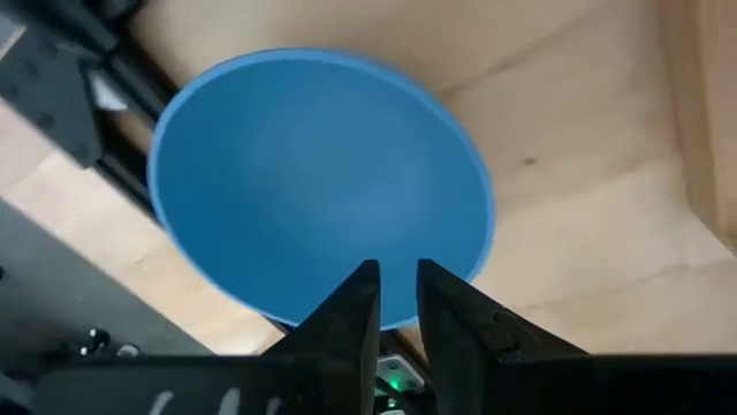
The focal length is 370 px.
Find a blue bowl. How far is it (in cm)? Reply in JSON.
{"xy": [312, 186], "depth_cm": 21.7}
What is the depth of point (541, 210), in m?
0.230
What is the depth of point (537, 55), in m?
0.177
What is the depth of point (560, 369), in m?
0.040
